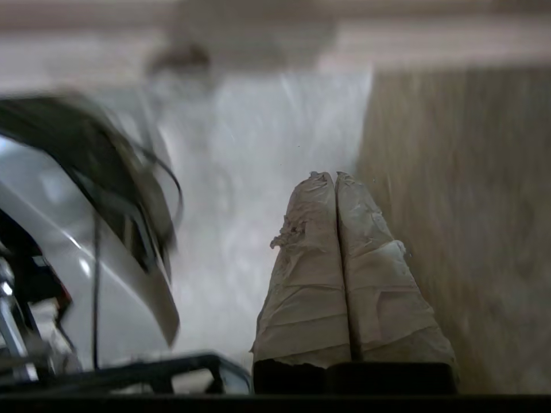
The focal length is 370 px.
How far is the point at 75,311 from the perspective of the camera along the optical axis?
0.61m

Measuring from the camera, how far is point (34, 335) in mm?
651

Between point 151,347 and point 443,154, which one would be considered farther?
point 151,347

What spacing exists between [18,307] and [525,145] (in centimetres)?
76.8

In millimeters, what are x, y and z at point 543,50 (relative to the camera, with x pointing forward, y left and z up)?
(218, -169, 99)

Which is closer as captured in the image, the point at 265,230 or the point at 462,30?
the point at 462,30

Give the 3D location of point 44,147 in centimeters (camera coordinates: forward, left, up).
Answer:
(45.5, 27.5, 7.1)

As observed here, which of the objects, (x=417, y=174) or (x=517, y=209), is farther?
(x=417, y=174)

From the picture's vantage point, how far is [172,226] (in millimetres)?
860

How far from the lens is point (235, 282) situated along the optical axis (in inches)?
41.54

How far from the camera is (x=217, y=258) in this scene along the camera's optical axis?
971 mm

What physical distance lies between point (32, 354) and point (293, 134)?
1.992 feet

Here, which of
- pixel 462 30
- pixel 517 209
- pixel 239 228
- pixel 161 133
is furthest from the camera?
pixel 239 228

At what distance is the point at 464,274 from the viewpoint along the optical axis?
53.5cm

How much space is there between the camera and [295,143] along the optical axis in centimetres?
77.4

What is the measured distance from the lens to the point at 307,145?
78.6cm

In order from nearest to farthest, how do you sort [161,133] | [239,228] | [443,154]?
[443,154] < [161,133] < [239,228]

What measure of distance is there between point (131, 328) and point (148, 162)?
0.31m

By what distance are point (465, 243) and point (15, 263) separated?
2.247 feet

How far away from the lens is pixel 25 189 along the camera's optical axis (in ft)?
1.47

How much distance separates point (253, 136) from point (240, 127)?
0.113ft

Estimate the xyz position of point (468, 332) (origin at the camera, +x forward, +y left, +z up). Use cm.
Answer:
(54.8, -30.0, -19.6)

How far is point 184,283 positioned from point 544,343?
0.83 m
